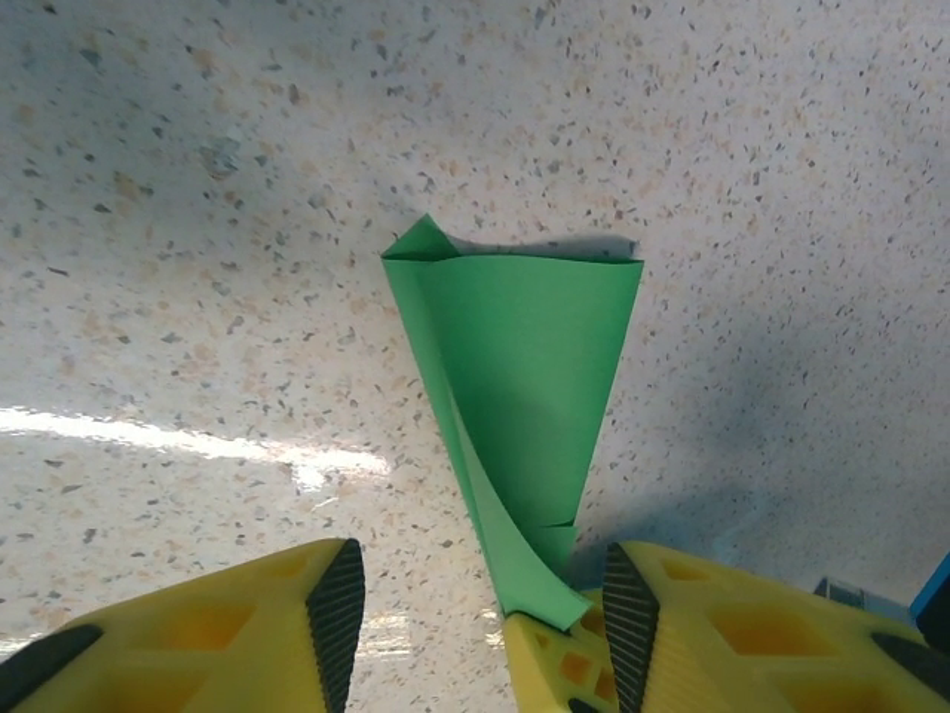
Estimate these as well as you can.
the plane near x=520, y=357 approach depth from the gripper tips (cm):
9.0
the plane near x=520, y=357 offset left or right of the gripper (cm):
right by 1.1
